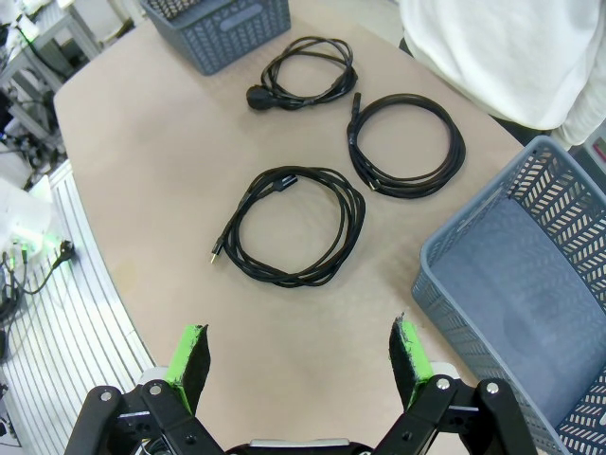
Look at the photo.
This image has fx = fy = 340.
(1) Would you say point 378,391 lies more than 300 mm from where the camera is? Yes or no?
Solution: yes
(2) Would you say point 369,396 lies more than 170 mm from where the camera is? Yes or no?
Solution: yes
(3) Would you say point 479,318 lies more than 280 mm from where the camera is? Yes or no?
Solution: yes
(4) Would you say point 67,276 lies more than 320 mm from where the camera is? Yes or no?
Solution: yes
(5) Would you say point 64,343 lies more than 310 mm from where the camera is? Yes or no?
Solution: yes
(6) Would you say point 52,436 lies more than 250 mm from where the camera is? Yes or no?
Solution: yes
